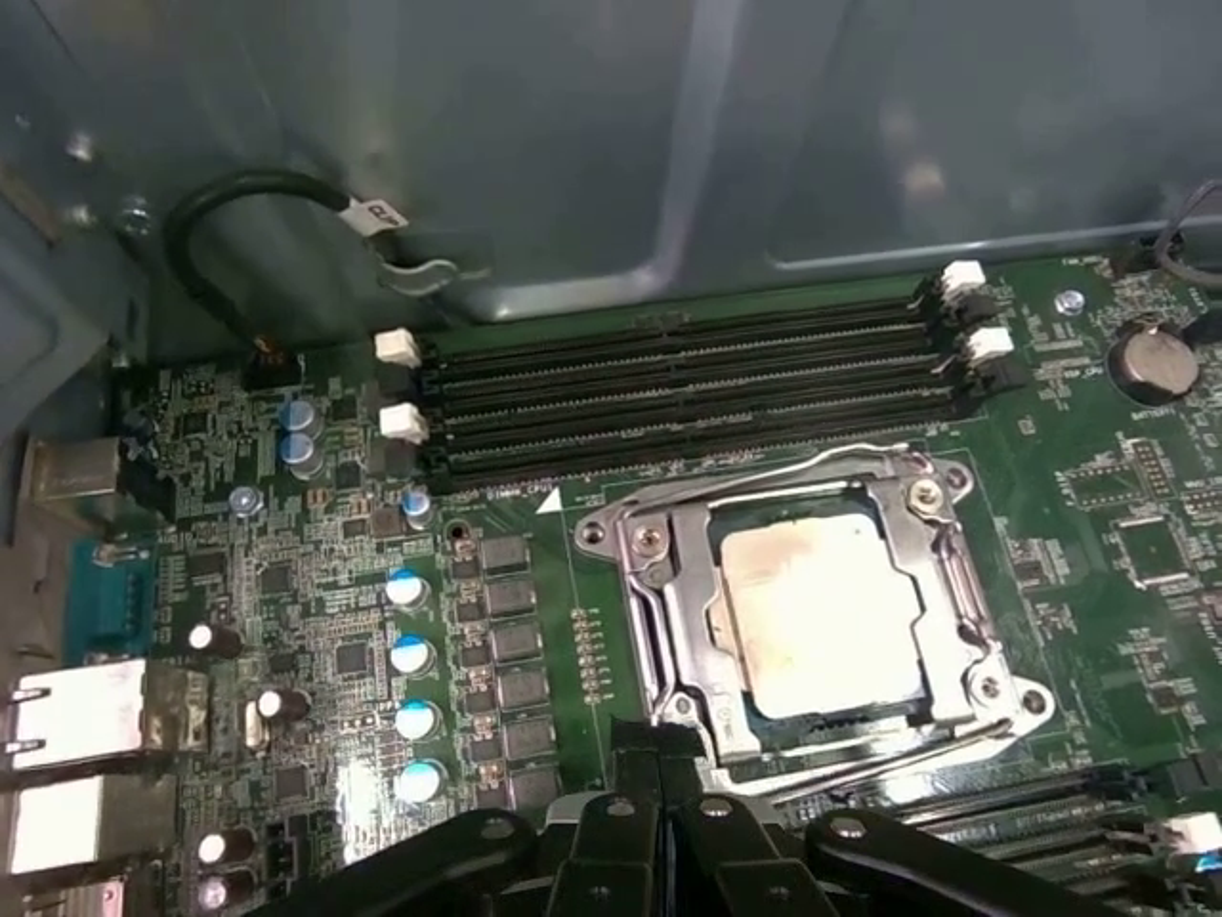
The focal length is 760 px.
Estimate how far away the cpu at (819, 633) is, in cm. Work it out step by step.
Actual size ~ 4.5 cm
Edge pixels: (798, 518), (833, 711)
Size in the image = sqrt((833 - 798)**2 + (711 - 518)**2) = 196 px
Depth = focal length * actual size / size in the image = 760 * 4.5 / 196 = 17.4 cm
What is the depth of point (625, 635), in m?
0.18
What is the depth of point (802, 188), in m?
0.18
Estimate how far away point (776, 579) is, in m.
0.18
